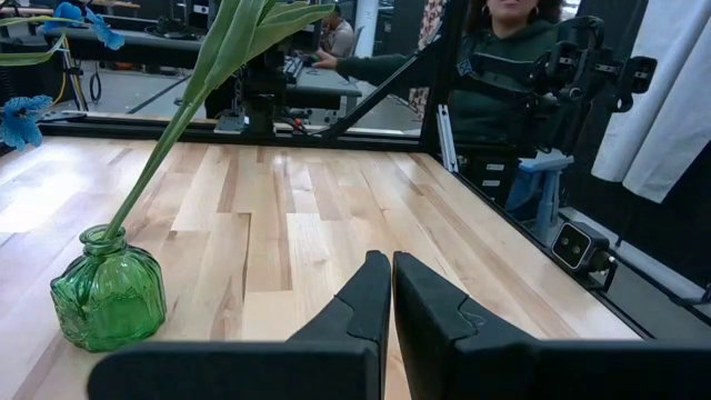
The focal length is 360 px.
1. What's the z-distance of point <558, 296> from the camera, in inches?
14.7 in.
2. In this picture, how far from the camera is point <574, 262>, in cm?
41.1 cm.
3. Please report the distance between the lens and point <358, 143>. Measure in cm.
73.2 cm.
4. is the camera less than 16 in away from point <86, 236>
Yep.
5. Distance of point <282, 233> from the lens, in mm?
413 mm.
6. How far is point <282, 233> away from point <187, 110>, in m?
0.201 m.
